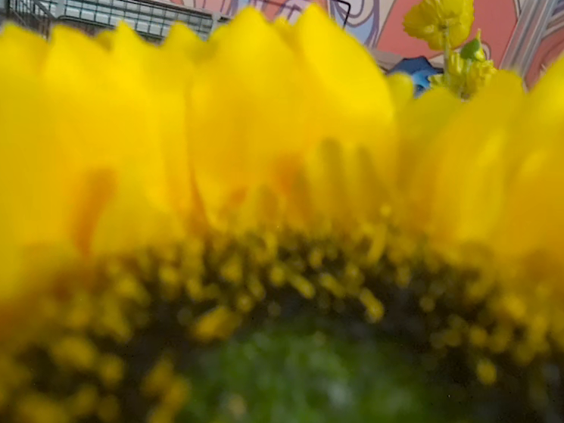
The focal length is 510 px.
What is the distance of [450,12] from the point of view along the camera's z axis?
1.450 ft

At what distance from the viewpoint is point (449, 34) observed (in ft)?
1.504

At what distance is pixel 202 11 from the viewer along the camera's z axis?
50.7 cm

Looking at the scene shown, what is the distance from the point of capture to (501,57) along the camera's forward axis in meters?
0.873

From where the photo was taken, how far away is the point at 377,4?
0.688 metres
